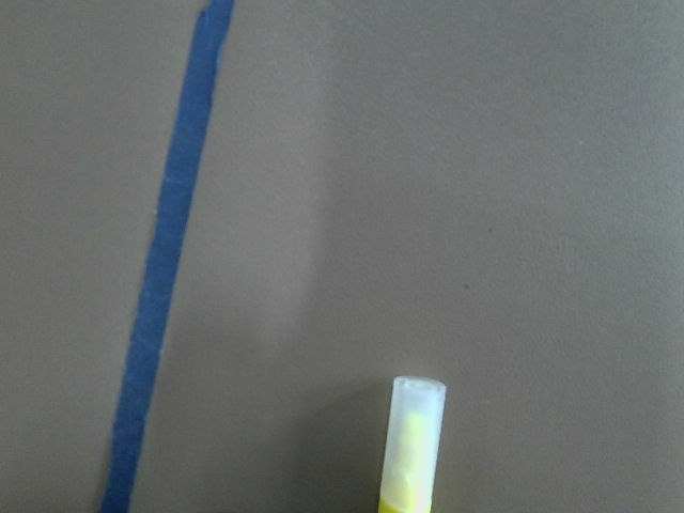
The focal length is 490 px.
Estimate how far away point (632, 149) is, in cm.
15.2
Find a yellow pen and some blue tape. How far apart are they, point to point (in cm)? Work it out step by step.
Yellow pen: at (417, 408), depth: about 14.6 cm
Blue tape: at (184, 155), depth: about 15.1 cm
Offset in the image plane: about 10.3 cm
Depth offset = 15.1 - 14.6 = 0.5 cm
Straight-line distance = sqrt(offset in the image plane^2 + depth offset^2) = sqrt(10.3^2 + 0.5^2) = 10.3 cm
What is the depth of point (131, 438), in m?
0.15
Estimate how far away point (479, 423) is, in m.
0.16
